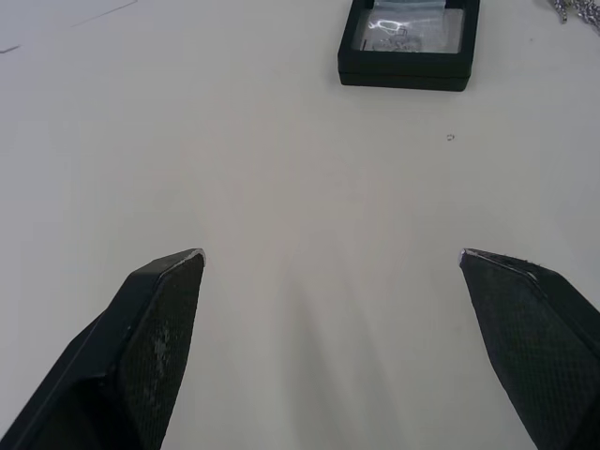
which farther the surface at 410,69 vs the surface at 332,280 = surface at 410,69
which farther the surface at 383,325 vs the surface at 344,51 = surface at 344,51
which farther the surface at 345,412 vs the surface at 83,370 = surface at 345,412
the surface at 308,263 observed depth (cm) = 17.0
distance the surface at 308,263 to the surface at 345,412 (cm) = 6.3
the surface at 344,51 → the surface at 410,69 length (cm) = 3.6
